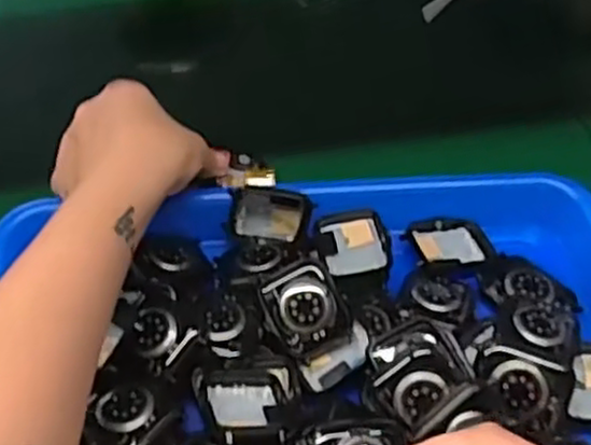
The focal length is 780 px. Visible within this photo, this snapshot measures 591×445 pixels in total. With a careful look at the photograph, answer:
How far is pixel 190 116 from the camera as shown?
1112mm

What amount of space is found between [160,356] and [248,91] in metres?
0.815

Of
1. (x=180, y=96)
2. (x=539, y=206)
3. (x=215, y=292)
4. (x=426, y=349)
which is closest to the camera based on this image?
(x=426, y=349)

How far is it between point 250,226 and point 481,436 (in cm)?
20.5

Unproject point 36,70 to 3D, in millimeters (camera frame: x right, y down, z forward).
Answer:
(-464, -271, 1346)

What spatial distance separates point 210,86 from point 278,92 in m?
0.101

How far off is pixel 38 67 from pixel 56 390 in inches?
46.55

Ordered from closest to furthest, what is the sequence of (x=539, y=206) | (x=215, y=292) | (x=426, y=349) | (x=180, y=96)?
(x=426, y=349) < (x=215, y=292) < (x=539, y=206) < (x=180, y=96)

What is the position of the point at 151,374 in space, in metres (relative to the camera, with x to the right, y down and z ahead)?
(-0.065, 0.067, 0.348)

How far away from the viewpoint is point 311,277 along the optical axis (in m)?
0.374

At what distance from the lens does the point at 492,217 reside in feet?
1.501

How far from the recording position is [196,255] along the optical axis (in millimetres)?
412

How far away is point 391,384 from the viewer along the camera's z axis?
343 mm

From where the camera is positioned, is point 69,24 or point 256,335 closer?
point 256,335

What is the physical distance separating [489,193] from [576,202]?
54 mm

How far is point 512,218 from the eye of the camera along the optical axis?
451mm

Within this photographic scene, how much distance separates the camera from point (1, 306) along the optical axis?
273 millimetres

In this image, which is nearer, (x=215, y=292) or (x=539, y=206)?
(x=215, y=292)

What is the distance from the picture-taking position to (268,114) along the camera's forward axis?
1.143 metres

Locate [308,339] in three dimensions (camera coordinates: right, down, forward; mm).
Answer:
(6, 54, 367)

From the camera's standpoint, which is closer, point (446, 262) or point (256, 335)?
point (256, 335)

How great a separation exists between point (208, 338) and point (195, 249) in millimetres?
68

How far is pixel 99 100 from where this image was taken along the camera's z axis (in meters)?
0.404
